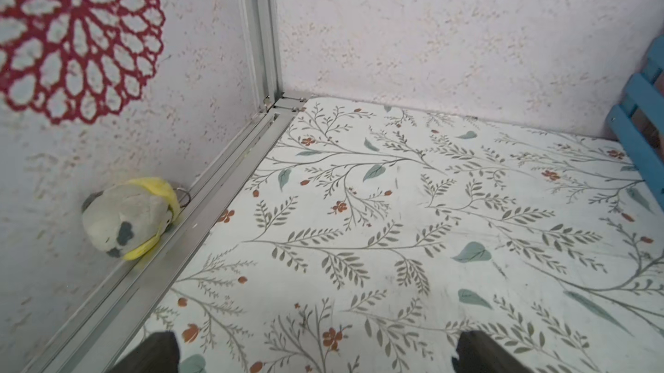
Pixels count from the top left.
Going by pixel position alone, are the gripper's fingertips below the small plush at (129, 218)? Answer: yes
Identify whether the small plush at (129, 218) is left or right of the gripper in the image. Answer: left
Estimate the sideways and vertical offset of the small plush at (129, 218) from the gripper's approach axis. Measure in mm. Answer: 161 to the left; 59 down
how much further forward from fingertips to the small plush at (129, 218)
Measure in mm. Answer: 150
